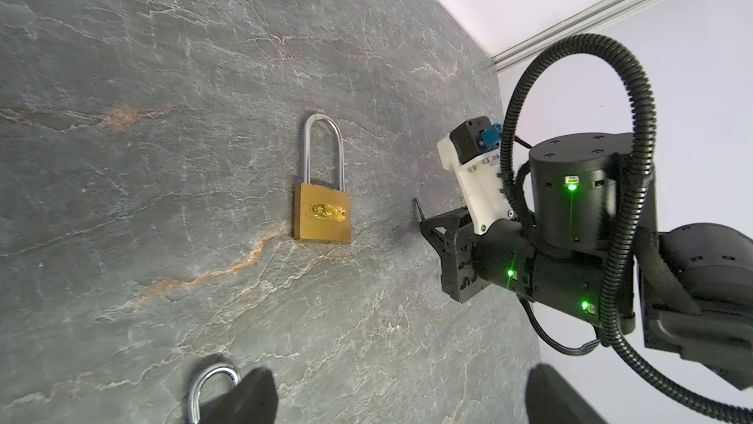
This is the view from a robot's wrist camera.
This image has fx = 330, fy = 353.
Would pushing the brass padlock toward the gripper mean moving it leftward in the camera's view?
no
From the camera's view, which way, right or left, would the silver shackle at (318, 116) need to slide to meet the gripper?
right
